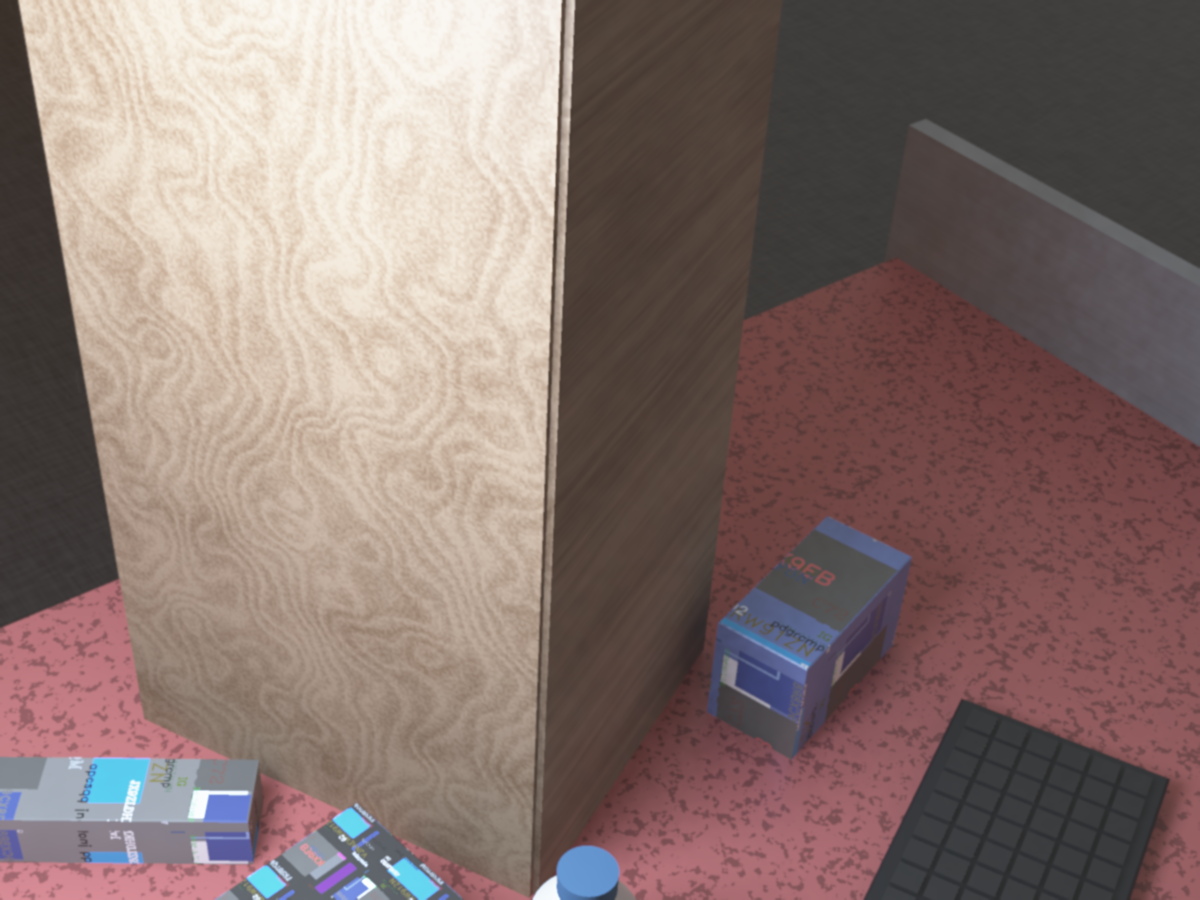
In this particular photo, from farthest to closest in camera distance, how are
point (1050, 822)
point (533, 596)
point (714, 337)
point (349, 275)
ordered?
point (1050, 822) → point (714, 337) → point (533, 596) → point (349, 275)

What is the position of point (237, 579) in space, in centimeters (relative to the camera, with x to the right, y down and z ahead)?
(-19.2, 6.9, 89.9)

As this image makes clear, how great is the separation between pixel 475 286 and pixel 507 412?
0.062 m

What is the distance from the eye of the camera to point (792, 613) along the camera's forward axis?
1009mm

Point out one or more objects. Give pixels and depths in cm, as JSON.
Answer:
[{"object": "box", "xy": [807, 636], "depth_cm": 99.4}]

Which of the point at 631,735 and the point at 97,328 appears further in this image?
the point at 631,735

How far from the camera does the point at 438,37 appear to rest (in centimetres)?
64.5

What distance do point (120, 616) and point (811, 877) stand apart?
0.468 metres

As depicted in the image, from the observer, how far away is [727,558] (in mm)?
1162

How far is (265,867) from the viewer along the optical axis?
84.8 centimetres

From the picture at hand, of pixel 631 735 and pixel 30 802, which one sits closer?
pixel 30 802

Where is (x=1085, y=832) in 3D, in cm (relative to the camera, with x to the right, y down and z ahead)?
(27.7, 21.8, 96.7)

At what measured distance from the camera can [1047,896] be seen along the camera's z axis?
0.931m

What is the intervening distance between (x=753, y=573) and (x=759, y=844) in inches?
9.06

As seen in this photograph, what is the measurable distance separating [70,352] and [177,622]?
1511 mm

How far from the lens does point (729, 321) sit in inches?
35.85

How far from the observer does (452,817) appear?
3.038 feet

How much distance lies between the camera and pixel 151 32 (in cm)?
71.3
